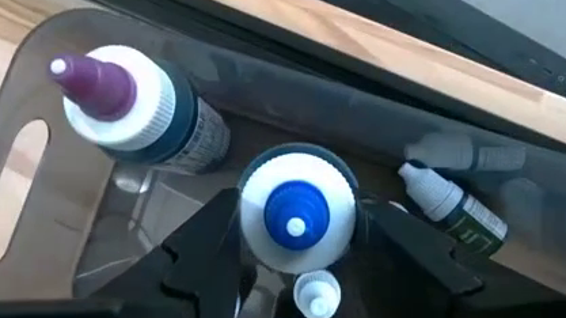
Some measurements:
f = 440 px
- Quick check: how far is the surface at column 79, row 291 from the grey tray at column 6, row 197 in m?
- 0.06 m
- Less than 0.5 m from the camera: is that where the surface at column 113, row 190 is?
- yes
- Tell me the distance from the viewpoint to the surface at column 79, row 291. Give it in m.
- 0.21 m
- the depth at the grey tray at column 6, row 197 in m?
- 0.21 m
